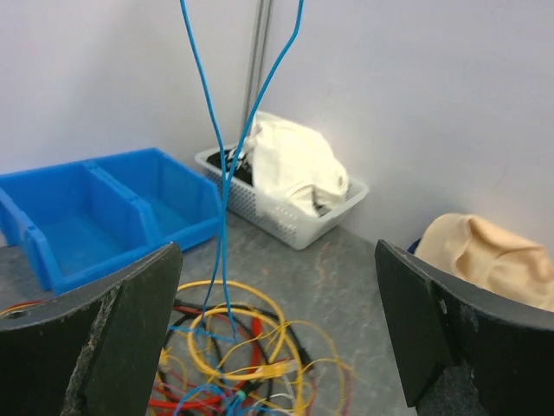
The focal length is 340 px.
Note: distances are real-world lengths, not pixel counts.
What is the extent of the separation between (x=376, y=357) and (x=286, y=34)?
72.2cm

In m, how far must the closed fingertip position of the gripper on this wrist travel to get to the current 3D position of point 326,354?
0.405

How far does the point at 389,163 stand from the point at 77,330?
0.747 metres

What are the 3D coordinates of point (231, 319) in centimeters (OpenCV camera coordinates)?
(-7.4, 16.1, 49.7)

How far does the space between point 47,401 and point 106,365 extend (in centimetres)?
1.8

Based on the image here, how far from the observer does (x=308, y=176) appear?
28.49 inches

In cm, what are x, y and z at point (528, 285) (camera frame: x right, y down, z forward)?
(38.4, 11.9, 52.2)

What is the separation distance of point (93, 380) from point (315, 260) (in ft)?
2.037

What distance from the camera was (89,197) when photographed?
637 mm

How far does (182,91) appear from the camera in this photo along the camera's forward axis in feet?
2.445

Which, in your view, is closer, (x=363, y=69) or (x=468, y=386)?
(x=468, y=386)

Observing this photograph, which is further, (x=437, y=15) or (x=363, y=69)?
(x=363, y=69)

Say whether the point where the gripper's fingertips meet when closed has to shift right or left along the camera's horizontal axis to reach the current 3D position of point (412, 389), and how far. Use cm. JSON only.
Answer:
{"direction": "right", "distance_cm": 4.4}

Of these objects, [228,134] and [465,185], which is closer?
[465,185]

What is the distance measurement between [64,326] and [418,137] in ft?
2.398

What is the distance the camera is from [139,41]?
2.049 feet

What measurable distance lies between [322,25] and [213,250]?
0.543 m

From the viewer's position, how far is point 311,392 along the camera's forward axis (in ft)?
1.452

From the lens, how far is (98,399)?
8.3 cm

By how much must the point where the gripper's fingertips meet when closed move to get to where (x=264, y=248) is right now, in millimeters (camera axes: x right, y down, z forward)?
(-34, 60, 541)

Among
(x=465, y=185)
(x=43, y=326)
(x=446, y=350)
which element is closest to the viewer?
(x=43, y=326)

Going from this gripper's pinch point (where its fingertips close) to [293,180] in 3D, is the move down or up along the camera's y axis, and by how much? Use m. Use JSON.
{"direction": "up", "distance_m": 0.078}

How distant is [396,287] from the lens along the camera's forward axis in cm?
12.3

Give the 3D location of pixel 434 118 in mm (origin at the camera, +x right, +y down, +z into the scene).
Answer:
(303, -181, 670)

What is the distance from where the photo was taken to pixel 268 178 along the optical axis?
2.334 feet

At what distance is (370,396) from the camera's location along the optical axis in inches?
17.82

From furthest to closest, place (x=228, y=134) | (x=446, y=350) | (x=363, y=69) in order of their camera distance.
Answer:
(x=228, y=134) → (x=363, y=69) → (x=446, y=350)
